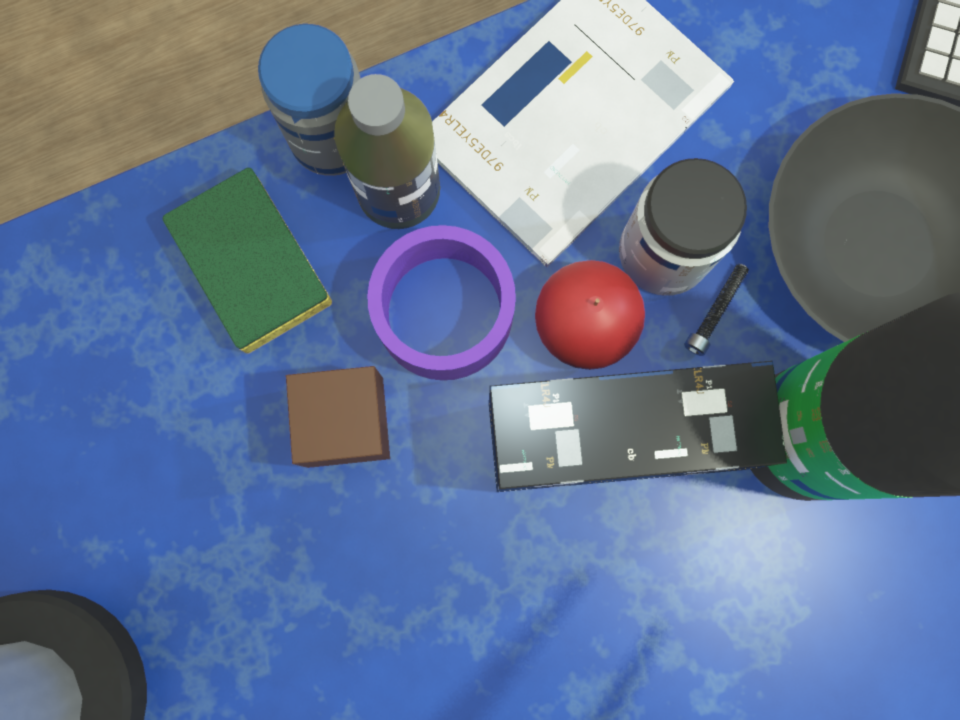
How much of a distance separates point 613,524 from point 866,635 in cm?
17.7

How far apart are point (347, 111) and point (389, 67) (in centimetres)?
14.4

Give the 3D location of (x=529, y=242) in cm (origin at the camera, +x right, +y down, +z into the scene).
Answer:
(3.4, -8.0, 64.5)

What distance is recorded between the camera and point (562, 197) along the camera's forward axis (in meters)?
0.650

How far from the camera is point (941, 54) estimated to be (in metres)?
0.661

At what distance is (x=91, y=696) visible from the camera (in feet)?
1.885

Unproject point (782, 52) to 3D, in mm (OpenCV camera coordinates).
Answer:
(215, -219, 677)

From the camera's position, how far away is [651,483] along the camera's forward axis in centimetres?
62.9

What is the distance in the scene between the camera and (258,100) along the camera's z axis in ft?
5.243

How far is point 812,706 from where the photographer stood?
23.88 inches

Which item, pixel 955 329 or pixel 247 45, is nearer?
pixel 955 329

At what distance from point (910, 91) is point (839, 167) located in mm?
81

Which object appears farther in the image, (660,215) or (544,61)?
(544,61)

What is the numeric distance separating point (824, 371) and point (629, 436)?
11.2 cm

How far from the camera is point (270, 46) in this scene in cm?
56.0

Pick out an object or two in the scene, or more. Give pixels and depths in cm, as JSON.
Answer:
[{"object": "bowl", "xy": [870, 211], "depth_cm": 65.4}, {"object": "box", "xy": [635, 426], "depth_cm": 54.0}]

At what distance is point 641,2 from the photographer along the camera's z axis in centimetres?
67.2

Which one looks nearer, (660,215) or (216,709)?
(660,215)
